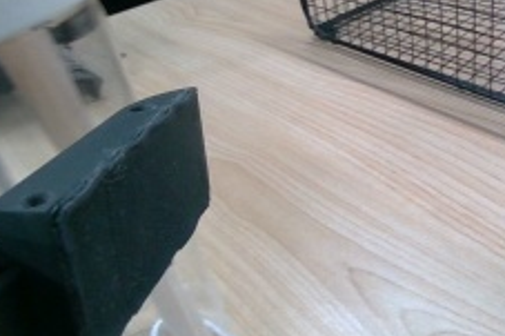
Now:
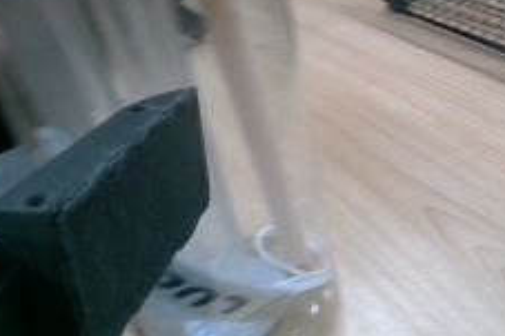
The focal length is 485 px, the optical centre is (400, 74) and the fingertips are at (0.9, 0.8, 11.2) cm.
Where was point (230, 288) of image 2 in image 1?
out of view
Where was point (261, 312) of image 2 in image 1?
out of view
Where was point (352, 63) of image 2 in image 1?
[275, 101]
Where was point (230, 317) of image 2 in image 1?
out of view
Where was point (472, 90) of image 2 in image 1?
[401, 123]
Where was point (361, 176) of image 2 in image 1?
[278, 236]
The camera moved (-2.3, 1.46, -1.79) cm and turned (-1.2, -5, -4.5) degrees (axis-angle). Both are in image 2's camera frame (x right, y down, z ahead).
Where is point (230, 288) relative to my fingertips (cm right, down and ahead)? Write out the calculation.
Match in image 1: out of view, so can't triangulate
Depth by eye ≈ 14.5 cm
Right of the camera = (x − centre x) × depth / focal length = (230 − 400) × 14.5 / 485 = -5.1 cm
Down from the camera = (y − centre y) × depth / focal length = (288 − 74) × 14.5 / 485 = 6.4 cm
From the fingertips = (right, down, depth) − fingertips = (-5.1, 6.4, 14.5) − (0.9, 0.8, 11.2) = (-6.0, 5.6, 3.3) cm
Between the fingers? no
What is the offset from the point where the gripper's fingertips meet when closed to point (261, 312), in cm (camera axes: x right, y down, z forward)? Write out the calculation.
Match in image 1: out of view, so can't triangulate
Depth by eye ≈ 15.8 cm
Right of the camera = (x − centre x) × depth / focal length = (261 − 400) × 15.8 / 485 = -4.5 cm
Down from the camera = (y − centre y) × depth / focal length = (312 − 74) × 15.8 / 485 = 7.8 cm
From the fingertips = (right, down, depth) − fingertips = (-4.5, 7.8, 15.8) − (0.9, 0.8, 11.2) = (-5.4, 7.0, 4.6) cm
Between the fingers? no
